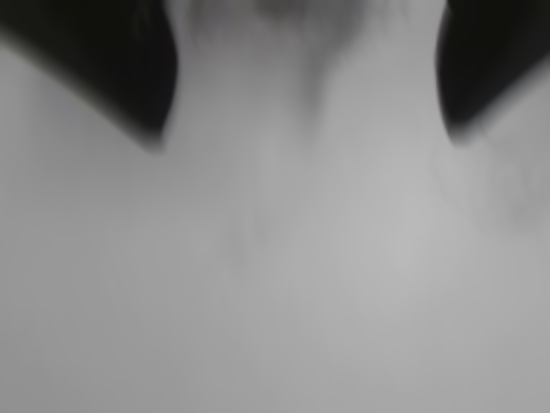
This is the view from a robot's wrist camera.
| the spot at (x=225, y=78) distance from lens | 20.7 centimetres |
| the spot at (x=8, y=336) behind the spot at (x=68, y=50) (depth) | 14.3 centimetres |
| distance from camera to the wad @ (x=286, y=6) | 20.2 centimetres |
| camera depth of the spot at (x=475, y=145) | 20.8 centimetres |
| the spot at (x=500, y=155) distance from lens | 20.8 centimetres |
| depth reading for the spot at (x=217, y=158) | 21.2 centimetres |
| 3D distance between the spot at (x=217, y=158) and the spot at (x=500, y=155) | 11.1 centimetres |
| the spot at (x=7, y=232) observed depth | 22.0 centimetres |
